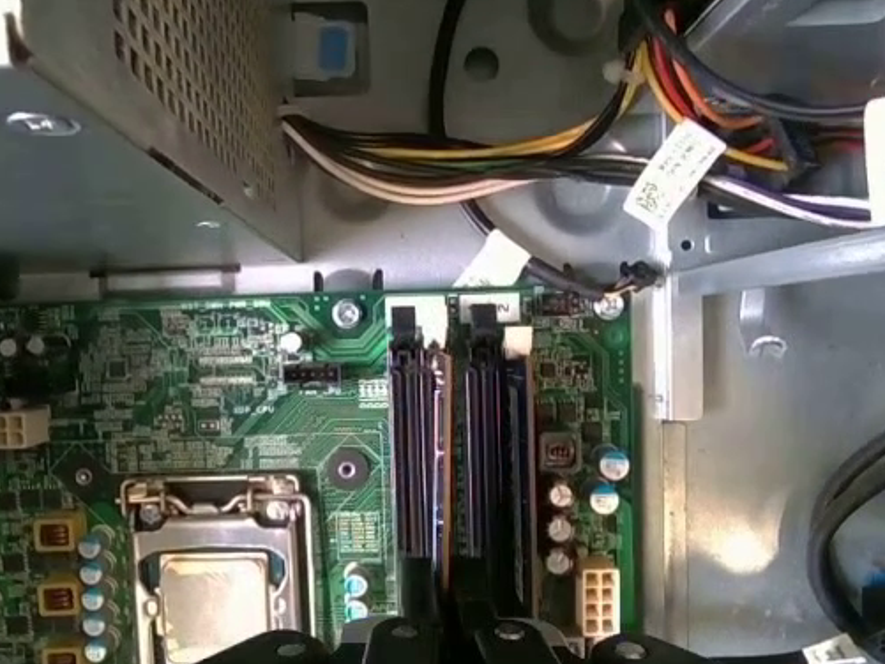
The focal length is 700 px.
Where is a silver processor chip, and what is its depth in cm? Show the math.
Pixel: (212, 592)
Endpoints: (161, 611), (269, 608)
Size in pixels = √((269 - 161)² + (611 - 608)²) = 108 px
Real size ≈ 3.0 cm
Depth = focal length × real size / size in pixels = 700 × 3.0 / 108 = 19.4 cm
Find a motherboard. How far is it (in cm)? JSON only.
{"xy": [82, 495], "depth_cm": 19.7}
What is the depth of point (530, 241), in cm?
20.2
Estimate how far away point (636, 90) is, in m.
0.175
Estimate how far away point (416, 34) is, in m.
0.199
